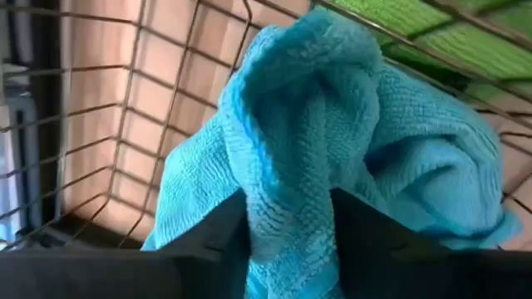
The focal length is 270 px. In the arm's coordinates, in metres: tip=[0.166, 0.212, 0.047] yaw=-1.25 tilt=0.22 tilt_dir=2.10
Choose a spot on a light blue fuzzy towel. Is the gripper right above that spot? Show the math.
Light blue fuzzy towel: pixel (332, 167)
Going straight down, the gripper lands at: (292, 198)
Gap right in the picture ≈ 0.014 m
Gap up in the picture ≈ 0.021 m
Picture right, in the arm's axes = (cos(yaw), sin(yaw)) = (cos(-1.25), sin(-1.25)) = (0.315, -0.949)
Picture up, in the arm's axes = (-sin(yaw), cos(yaw)) = (0.949, 0.315)
Move = gap right × picture right + gap up × picture up = 0.014 × (0.315, -0.949) + 0.021 × (0.949, 0.315) = (0.024, -0.007) m
Goal = tip + move = (0.166, 0.212) + (0.024, -0.007) = (0.190, 0.205) m
Distance to move = √(0.024² + (-0.007)²) = 0.025 m
Lined up (within 0.02 m)? 0.025 ≥ 0.02, so no
